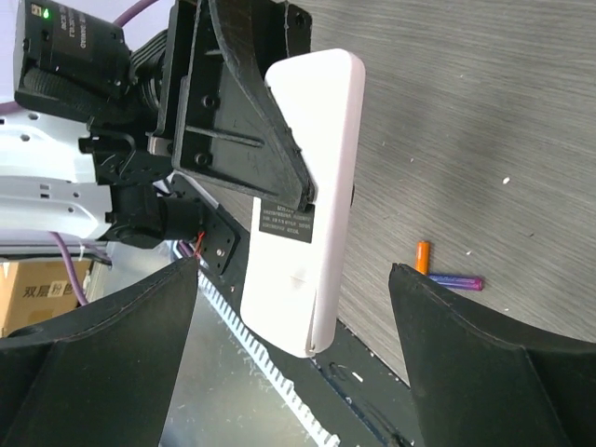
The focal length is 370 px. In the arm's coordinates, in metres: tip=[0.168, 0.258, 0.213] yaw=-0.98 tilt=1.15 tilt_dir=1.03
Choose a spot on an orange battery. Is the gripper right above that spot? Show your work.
Orange battery: at (423, 250)
Spot straight below the gripper: (308, 267)
Gap right in the picture ≈ -0.031 m (as if seen from straight overhead; perspective puts the point's pixel right of the landing spot)
Gap up in the picture ≈ 0.011 m
Picture right, in the arm's axes = (cos(yaw), sin(yaw)) = (cos(-0.98), sin(-0.98)) = (0.557, -0.830)
Picture up, in the arm's axes = (-sin(yaw), cos(yaw)) = (0.830, 0.557)
Move = gap right * picture right + gap up * picture up = -0.031 * (0.557, -0.830) + 0.011 * (0.830, 0.557) = (-0.008, 0.032) m
Target = tip + move = (0.168, 0.258) + (-0.008, 0.032) = (0.160, 0.290) m
Distance to move = sqrt((-0.008)^2 + 0.032^2) = 0.033 m
Lined up (within 0.02 m)? 0.033 >= 0.02, so no
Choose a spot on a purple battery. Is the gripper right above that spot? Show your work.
Purple battery: at (452, 279)
Spot straight below the gripper: (308, 267)
Gap right in the picture ≈ -0.008 m (as if seen from straight overhead; perspective puts the point's pixel right of the landing spot)
Gap up in the picture ≈ -0.012 m
Picture right, in the arm's axes = (cos(yaw), sin(yaw)) = (cos(-0.98), sin(-0.98)) = (0.557, -0.830)
Picture up, in the arm's axes = (-sin(yaw), cos(yaw)) = (0.830, 0.557)
Move = gap right * picture right + gap up * picture up = -0.008 * (0.557, -0.830) + (-0.012) * (0.830, 0.557) = (-0.014, 0.000) m
Target = tip + move = (0.168, 0.258) + (-0.014, 0.000) = (0.154, 0.258) m
Distance to move = sqrt((-0.014)^2 + 0.000^2) = 0.014 m
Lined up (within 0.02 m)? 0.014 < 0.02, so yes
